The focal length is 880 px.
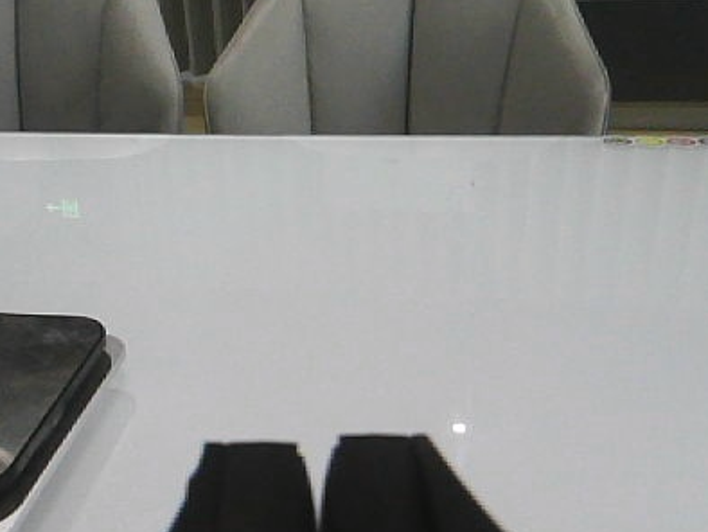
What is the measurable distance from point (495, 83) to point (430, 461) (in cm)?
104.2

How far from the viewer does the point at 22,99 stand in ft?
3.945

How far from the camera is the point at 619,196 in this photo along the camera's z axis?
0.728 meters

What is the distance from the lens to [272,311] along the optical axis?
55.8 centimetres

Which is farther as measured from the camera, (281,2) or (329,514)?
(281,2)

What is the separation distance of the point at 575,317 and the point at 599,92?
52.5 centimetres

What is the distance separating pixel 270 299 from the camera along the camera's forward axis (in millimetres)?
573

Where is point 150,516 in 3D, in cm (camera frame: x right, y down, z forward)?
(-8.9, 10.9, 38.3)

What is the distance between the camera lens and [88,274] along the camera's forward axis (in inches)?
23.89

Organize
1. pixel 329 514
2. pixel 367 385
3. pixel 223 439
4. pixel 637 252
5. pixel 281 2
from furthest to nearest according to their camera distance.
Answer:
pixel 281 2 → pixel 637 252 → pixel 367 385 → pixel 223 439 → pixel 329 514

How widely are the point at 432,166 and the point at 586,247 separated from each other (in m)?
0.201

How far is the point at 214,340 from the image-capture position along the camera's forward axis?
0.525 metres

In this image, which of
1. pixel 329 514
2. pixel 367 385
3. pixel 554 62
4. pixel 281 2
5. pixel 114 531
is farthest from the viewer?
pixel 281 2

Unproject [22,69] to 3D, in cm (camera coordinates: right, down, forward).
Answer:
(-45.6, -27.1, 119.4)

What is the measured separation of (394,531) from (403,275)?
502 mm

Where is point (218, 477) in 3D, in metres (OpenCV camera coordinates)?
(-0.017, 0.026, 0.110)

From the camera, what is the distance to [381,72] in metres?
1.159

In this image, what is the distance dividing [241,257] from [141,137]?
12.67 inches

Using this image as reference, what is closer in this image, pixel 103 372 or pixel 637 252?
pixel 103 372

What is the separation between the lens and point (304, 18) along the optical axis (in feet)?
3.727

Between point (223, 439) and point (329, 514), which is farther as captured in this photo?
point (223, 439)

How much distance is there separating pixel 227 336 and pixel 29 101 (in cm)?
81.4

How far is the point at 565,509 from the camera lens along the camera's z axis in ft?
1.298
